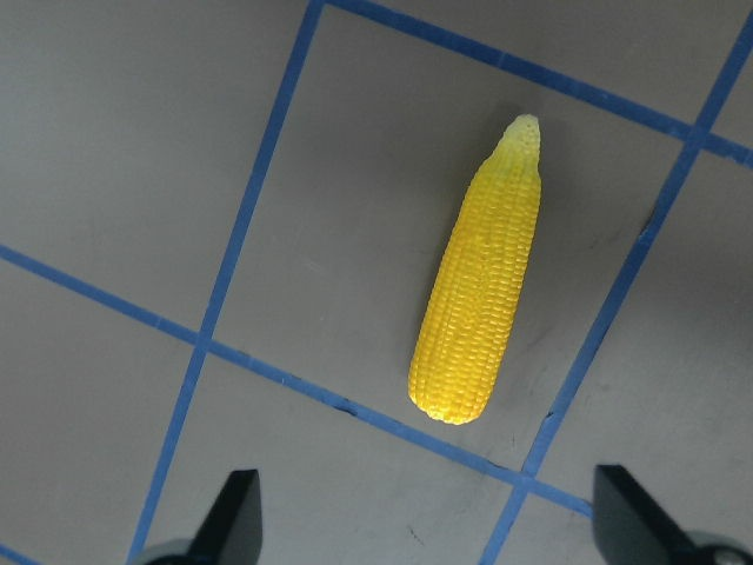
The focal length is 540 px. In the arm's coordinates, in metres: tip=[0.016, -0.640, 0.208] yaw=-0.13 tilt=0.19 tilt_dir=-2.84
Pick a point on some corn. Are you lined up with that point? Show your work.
Corn: pixel (466, 326)
Going straight down, the gripper lands at: (449, 335)
Error right in the image ≈ 0.009 m
Error up in the image ≈ 0.005 m
Image right, in the arm's axes = (cos(yaw), sin(yaw)) = (cos(-0.13), sin(-0.13)) = (0.992, -0.130)
Image up, in the arm's axes = (-sin(yaw), cos(yaw)) = (0.130, 0.992)
Move = error right × image right + error up × image up = 0.009 × (0.992, -0.130) + 0.005 × (0.130, 0.992) = (0.010, 0.004) m
Goal = tip + move = (0.016, -0.640) + (0.010, 0.004) = (0.026, -0.636) m
Distance to move = √(0.010² + 0.004²) = 0.011 m
Lined up (within 0.02 m)? 0.011 < 0.02, so yes
